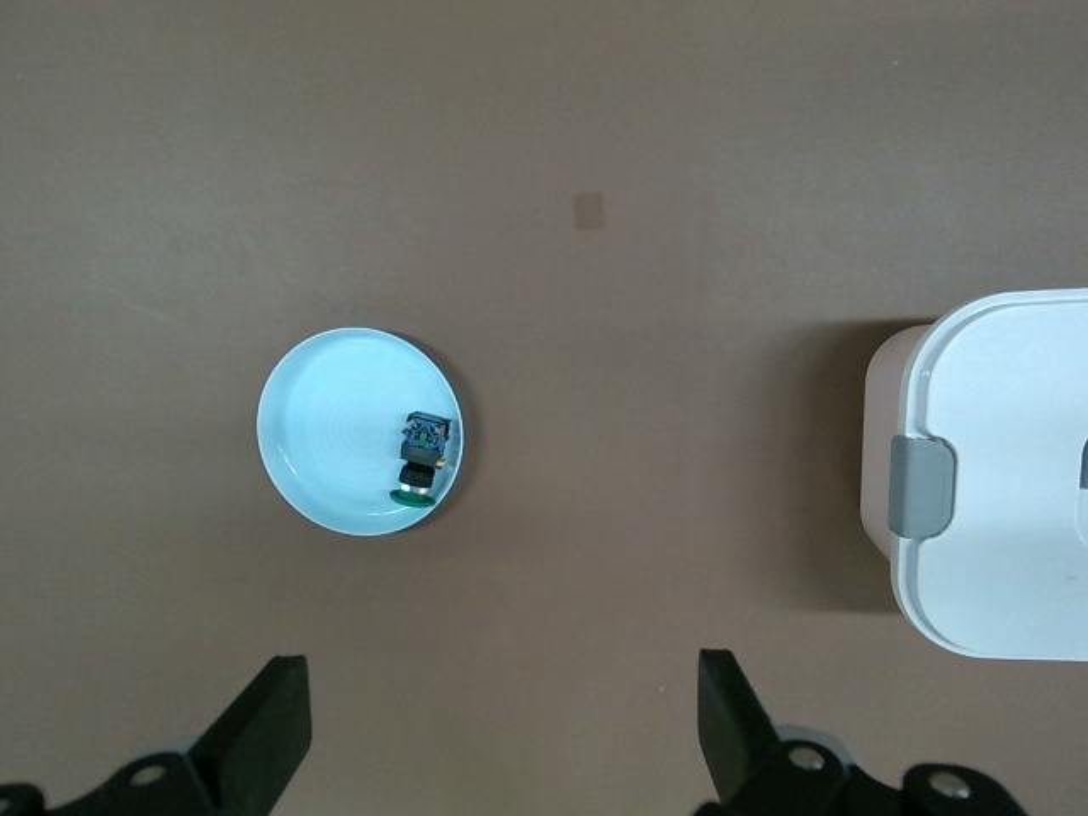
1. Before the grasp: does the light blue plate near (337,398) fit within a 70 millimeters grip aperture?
No
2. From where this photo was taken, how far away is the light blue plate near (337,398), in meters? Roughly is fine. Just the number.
0.58
